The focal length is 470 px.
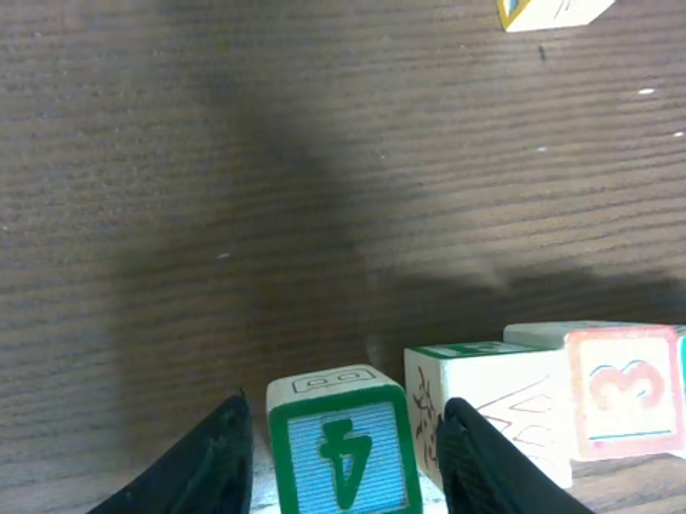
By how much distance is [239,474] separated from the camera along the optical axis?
0.086 meters

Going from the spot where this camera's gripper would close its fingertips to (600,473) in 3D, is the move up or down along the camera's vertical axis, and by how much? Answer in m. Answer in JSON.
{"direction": "down", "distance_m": 0.031}

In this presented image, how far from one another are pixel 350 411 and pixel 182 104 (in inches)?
3.69

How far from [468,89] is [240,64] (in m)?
0.069

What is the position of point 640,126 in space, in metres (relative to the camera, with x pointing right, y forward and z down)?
(0.098, 0.151, -0.043)

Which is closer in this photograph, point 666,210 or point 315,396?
point 315,396

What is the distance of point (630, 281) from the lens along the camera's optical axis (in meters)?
0.145

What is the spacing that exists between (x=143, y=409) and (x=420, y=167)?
0.101m

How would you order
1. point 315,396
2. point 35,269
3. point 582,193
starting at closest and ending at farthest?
1. point 315,396
2. point 35,269
3. point 582,193

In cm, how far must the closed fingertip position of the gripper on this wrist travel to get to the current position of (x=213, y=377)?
4.4

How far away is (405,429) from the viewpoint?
9.7cm

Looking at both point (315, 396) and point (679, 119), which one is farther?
point (679, 119)

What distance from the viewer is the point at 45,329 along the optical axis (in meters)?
0.118

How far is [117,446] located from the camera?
118 mm

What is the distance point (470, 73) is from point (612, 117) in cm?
5.0

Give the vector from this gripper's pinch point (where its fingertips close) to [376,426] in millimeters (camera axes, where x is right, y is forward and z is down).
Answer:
(7, 1, 1)

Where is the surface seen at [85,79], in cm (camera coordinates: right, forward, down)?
(-7.0, 12.6, -4.8)

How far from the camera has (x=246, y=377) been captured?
0.124m

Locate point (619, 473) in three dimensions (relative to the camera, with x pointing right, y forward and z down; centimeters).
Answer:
(8.4, 13.8, 6.5)

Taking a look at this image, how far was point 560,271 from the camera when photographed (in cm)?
14.2

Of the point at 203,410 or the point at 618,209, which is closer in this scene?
the point at 203,410

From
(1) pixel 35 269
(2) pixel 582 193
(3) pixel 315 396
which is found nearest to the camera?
(3) pixel 315 396

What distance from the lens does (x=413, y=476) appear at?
0.315ft

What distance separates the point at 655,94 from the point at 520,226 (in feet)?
0.225

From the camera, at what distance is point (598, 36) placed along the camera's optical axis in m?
0.152

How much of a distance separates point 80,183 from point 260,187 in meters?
0.047

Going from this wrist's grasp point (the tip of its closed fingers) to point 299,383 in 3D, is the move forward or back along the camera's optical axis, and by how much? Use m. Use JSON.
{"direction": "forward", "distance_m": 0.018}
